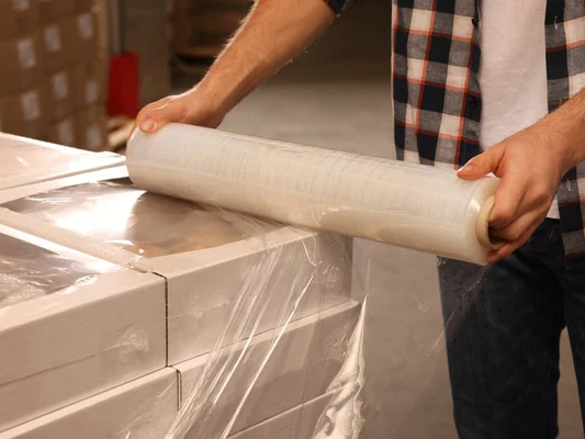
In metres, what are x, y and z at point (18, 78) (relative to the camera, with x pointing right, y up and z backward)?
(-0.99, 0.51, -3.29)

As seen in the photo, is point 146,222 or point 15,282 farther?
point 146,222

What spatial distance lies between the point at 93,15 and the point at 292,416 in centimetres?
291

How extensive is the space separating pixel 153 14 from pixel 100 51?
191cm

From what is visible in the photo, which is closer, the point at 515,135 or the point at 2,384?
the point at 2,384

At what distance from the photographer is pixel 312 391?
1.15 metres

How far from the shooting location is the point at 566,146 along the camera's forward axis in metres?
1.06

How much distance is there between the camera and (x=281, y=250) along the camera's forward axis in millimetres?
1119

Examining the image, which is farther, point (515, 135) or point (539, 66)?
point (539, 66)

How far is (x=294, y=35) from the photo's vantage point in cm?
147

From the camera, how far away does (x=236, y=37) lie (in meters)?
1.46

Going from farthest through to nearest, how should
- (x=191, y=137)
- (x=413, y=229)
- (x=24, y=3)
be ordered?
1. (x=24, y=3)
2. (x=191, y=137)
3. (x=413, y=229)

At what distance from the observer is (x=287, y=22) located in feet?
4.79

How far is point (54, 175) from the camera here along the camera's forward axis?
139 cm

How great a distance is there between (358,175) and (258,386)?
28cm

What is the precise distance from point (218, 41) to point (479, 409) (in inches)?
217

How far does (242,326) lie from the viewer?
107 cm

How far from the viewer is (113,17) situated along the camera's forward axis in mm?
5227

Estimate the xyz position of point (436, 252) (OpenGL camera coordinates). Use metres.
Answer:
(0.17, -0.04, -1.07)

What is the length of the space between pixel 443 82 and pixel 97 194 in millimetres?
568

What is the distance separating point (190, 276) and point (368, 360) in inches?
11.7

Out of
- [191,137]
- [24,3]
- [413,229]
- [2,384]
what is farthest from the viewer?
[24,3]

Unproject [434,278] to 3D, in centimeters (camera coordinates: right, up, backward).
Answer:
(20, -8, -131)
